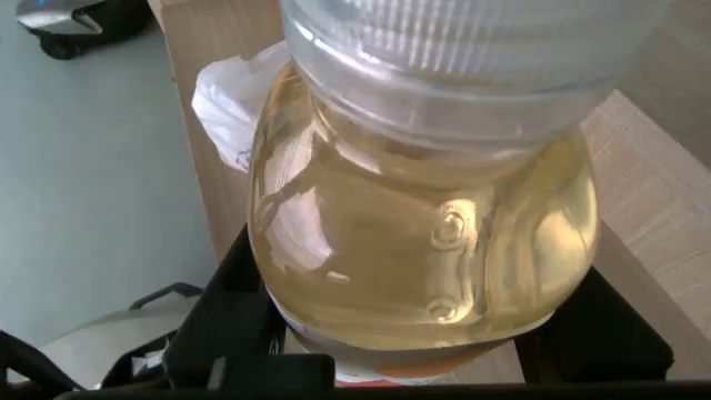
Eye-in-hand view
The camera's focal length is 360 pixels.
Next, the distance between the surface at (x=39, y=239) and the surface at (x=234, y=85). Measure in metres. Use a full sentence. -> Between the surface at (x=39, y=239) and the surface at (x=234, y=85), the distance is 1.224 metres.
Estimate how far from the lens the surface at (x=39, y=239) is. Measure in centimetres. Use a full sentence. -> The camera is separated from the surface at (x=39, y=239) by 125.1 centimetres.
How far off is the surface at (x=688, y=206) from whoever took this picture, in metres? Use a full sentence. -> The camera is separated from the surface at (x=688, y=206) by 0.354 metres.
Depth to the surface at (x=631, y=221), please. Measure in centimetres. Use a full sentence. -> The camera sees the surface at (x=631, y=221) at a depth of 41.9 centimetres.
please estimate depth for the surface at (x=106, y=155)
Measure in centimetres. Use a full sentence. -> Relative to the camera, the surface at (x=106, y=155) sits at a depth of 143.7 centimetres.
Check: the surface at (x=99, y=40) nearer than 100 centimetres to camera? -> nope
